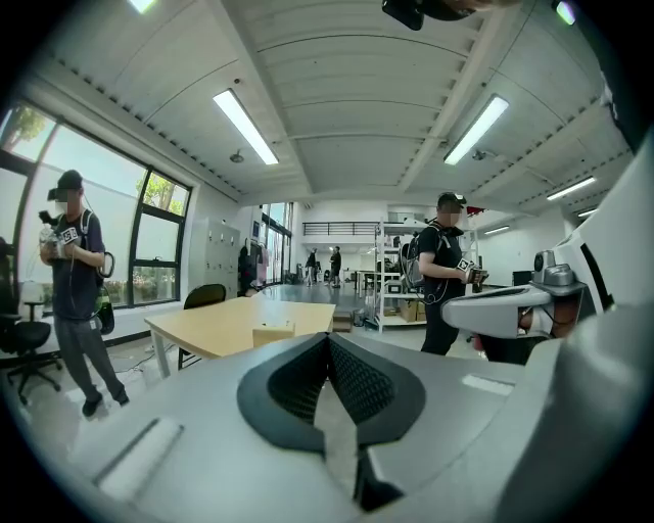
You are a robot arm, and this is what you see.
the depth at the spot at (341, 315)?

9.3 feet

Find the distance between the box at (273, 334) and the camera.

1.8 feet

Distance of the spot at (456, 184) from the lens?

8.3 feet

